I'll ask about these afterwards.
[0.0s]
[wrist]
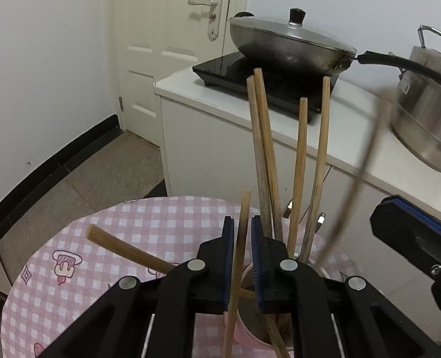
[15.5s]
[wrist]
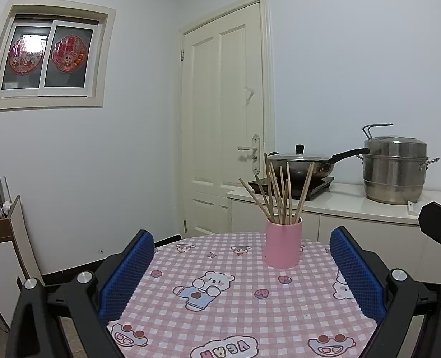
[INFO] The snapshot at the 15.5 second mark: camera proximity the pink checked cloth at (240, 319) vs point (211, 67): the pink checked cloth at (240, 319)
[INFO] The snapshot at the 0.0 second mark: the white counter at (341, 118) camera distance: 41 cm
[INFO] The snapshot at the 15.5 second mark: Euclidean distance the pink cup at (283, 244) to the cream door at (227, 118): 119 cm
